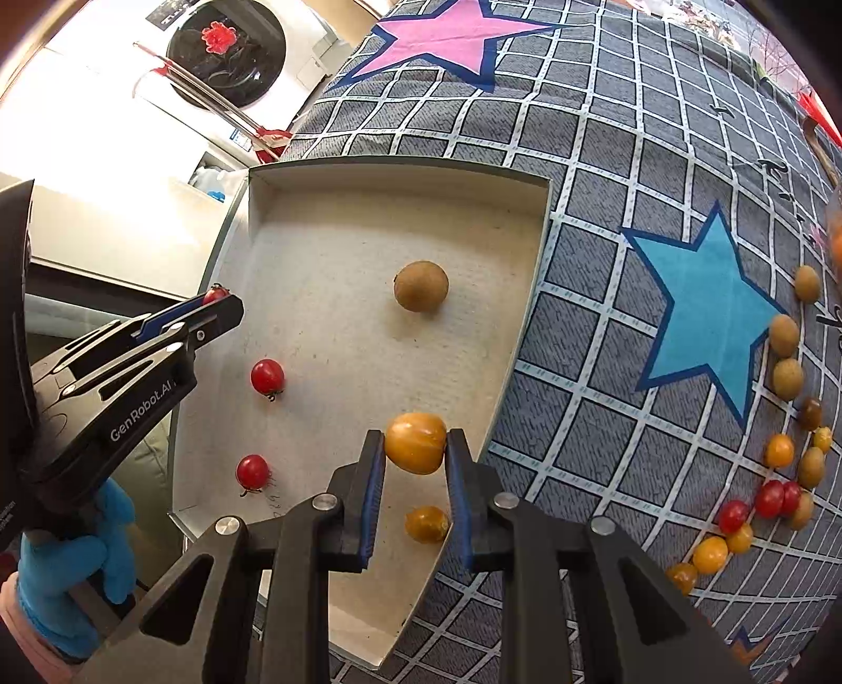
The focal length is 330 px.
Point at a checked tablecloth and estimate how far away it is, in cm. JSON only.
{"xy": [605, 158], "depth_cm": 14.6}
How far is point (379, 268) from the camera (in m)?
0.18
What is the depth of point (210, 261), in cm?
19.4
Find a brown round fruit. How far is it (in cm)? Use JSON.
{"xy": [421, 287], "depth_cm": 15.2}
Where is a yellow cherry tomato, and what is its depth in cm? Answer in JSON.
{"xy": [416, 443], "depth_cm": 11.1}
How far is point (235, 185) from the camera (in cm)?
77.8
